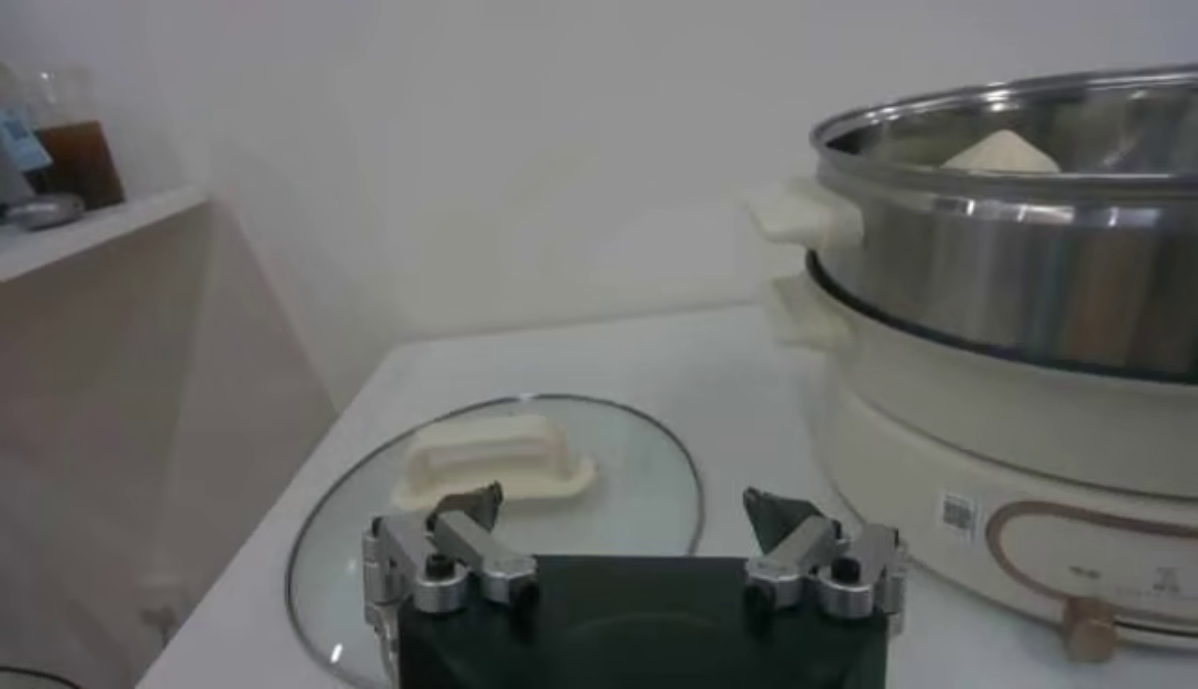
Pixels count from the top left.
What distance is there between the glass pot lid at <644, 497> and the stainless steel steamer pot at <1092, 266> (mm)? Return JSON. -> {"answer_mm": 292}
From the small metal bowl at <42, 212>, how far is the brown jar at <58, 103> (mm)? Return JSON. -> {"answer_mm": 120}
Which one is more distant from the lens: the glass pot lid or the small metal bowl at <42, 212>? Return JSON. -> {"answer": "small metal bowl"}
